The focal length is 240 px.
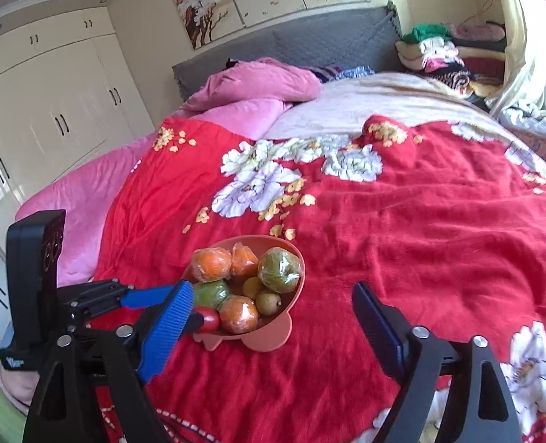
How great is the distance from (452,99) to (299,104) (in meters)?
0.684

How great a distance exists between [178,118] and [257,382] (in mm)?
593

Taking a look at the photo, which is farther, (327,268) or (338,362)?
(327,268)

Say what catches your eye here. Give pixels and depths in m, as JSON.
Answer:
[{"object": "bare red tomato", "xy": [210, 318], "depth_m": 0.202}, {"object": "salmon-pink bowl", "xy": [253, 240], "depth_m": 0.284}, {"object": "beige blanket", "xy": [370, 97], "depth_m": 0.784}]

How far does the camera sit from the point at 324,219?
0.944 feet

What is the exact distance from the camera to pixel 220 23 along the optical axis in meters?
1.615

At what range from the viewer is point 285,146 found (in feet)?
1.709

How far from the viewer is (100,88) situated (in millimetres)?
1726

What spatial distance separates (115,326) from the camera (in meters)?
0.239

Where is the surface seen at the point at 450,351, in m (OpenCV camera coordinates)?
(0.059, 0.043, 0.052)

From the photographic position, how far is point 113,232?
38.9 centimetres

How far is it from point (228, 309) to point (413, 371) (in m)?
0.181

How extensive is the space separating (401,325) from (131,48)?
3254mm

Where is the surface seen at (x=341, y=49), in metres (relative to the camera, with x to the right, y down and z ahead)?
(0.551, -1.375, 1.442)

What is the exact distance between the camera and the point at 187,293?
0.341 feet

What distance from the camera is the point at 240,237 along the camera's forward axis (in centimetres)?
29.2

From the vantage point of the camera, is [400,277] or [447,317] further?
[400,277]

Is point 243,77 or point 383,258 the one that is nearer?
point 383,258
